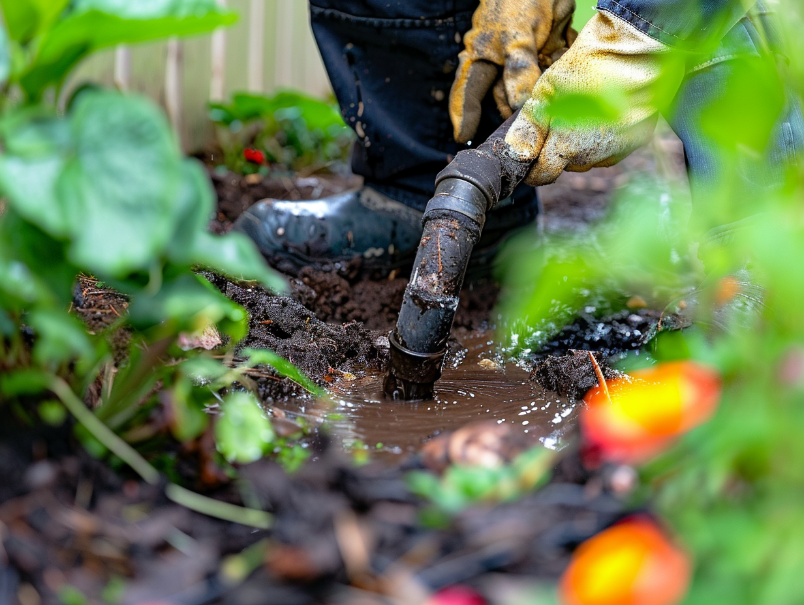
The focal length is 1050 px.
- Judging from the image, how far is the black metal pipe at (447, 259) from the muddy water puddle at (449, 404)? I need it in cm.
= 11.7
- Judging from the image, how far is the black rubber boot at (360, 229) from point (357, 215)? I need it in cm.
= 1.8
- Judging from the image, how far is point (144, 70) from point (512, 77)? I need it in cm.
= 58.1
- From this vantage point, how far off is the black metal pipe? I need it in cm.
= 84.8
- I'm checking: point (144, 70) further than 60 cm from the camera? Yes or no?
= yes
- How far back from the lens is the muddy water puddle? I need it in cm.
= 84.6
